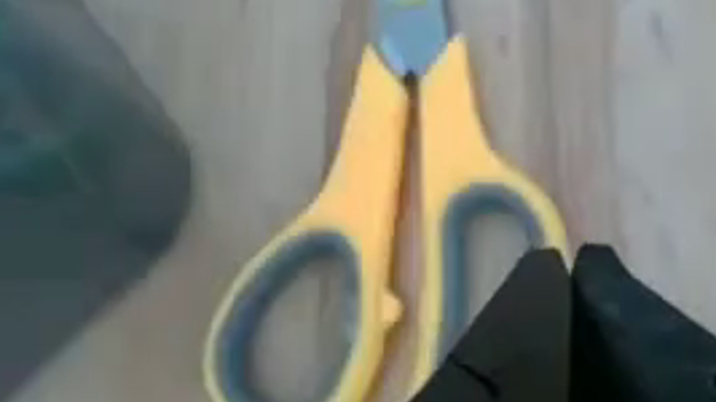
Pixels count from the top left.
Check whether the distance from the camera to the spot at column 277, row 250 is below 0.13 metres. no
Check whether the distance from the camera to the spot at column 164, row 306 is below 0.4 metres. yes
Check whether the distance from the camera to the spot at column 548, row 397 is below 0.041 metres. no
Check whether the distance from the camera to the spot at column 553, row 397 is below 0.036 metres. no
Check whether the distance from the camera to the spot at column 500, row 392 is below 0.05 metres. no
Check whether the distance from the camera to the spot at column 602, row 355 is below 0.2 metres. yes
